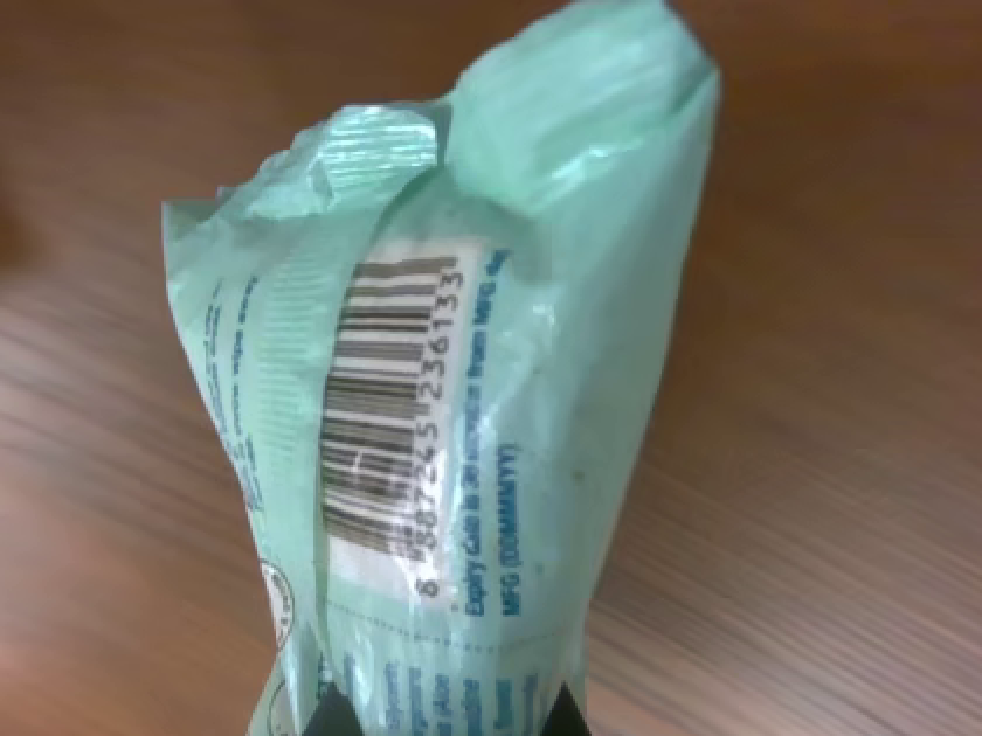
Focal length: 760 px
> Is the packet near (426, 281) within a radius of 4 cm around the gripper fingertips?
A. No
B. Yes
A
